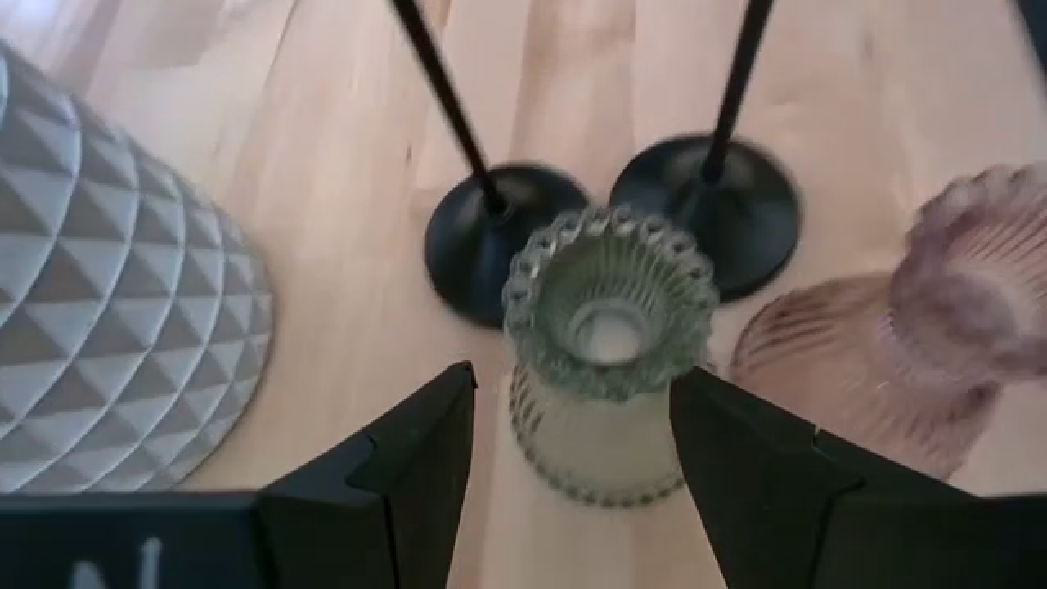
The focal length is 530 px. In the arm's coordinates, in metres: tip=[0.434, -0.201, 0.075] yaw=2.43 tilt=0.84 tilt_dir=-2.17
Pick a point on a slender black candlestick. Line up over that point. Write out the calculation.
Slender black candlestick: pixel (743, 62)
Going straight down, the gripper lands at: (576, 392)
Gap right in the picture: about 0.045 m
Gap up in the picture: about 0.077 m
Picture right, in the arm's axes = (cos(yaw), sin(yaw)) = (cos(2.43), sin(2.43)) = (-0.757, 0.653)
Picture up, in the arm's axes = (-sin(yaw), cos(yaw)) = (-0.653, -0.757)
Move = gap right * picture right + gap up * picture up = 0.045 * (-0.757, 0.653) + 0.077 * (-0.653, -0.757) = (-0.084, -0.029) m
New position = tip + move = (0.434, -0.201) + (-0.084, -0.029) = (0.350, -0.230) m
Length of the move = sqrt((-0.084)^2 + (-0.029)^2) = 0.089 m
Already lined up (within 0.02 m)? 0.089 >= 0.02, so no
